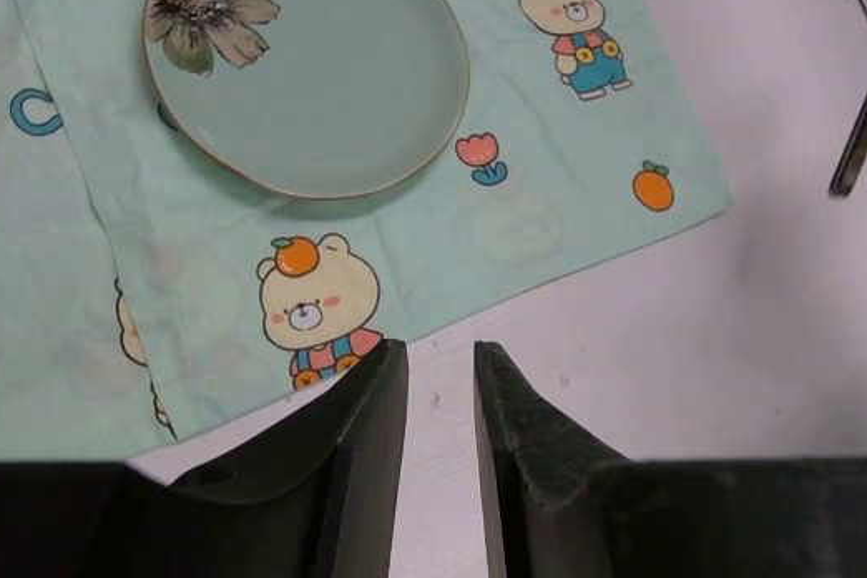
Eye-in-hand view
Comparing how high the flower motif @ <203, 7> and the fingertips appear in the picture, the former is higher.
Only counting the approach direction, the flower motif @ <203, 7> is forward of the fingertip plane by 12 in.
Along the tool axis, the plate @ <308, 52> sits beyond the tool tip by 12 in.
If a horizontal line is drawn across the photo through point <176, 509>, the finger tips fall above it.
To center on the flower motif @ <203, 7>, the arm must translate left.
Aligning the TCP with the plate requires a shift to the left.
